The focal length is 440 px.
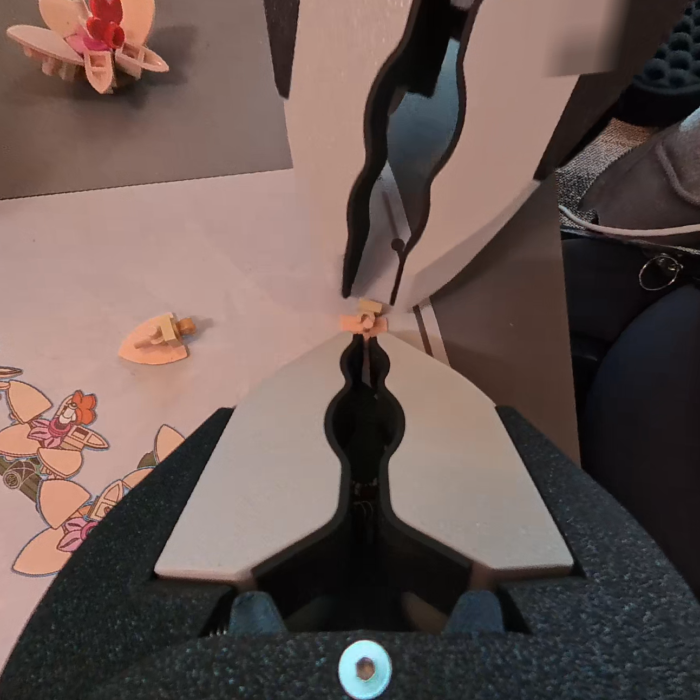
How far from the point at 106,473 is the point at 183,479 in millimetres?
67

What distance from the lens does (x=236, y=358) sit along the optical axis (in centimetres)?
14.5

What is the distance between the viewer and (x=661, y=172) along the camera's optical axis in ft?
0.982

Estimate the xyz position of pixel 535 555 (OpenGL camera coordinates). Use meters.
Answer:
(0.028, -0.031, -0.063)

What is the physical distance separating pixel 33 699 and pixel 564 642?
0.064m

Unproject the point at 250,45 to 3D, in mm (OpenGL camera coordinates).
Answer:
(-39, 121, -182)

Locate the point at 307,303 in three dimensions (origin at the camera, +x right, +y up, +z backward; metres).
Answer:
(-0.014, 0.016, -0.154)

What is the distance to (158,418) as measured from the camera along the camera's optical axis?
13.6 centimetres

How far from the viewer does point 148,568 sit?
64mm

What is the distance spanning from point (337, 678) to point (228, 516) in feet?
0.104

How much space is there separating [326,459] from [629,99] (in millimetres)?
309

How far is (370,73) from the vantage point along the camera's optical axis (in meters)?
0.108

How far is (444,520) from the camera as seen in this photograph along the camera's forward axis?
0.069m

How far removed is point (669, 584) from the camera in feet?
0.191

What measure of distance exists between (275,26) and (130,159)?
0.079 metres

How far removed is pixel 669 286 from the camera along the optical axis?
0.964ft

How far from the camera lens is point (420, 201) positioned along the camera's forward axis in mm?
172
